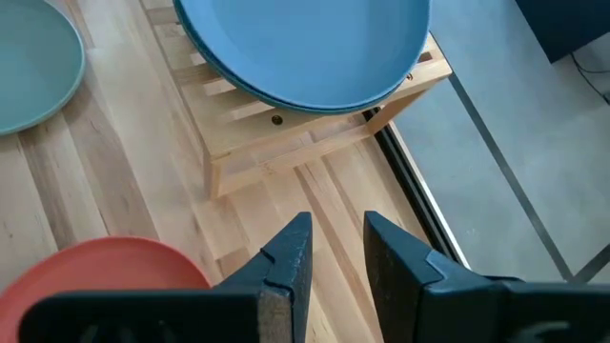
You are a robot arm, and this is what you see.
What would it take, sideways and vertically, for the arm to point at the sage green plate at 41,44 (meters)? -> 0.324 left, then 0.070 up
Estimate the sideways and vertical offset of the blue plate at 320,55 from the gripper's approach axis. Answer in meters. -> 0.003 left, then 0.056 up
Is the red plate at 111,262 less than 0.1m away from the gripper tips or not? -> No
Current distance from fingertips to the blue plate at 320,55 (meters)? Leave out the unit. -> 0.177
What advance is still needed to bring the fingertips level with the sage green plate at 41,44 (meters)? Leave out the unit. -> 0.288
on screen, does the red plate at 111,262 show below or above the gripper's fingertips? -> Below
